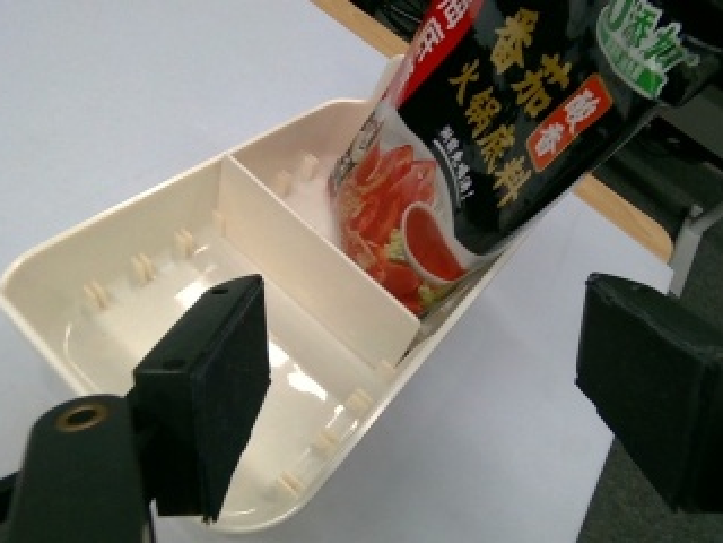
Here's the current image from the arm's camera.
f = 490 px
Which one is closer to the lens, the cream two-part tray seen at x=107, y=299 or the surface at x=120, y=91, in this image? the cream two-part tray seen at x=107, y=299
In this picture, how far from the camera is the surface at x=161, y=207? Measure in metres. 0.236 m
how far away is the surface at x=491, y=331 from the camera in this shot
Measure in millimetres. 307 mm
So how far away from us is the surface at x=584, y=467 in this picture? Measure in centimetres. 27.2 cm
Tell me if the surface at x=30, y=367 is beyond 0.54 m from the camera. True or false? false
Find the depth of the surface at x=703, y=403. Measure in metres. 0.064 m
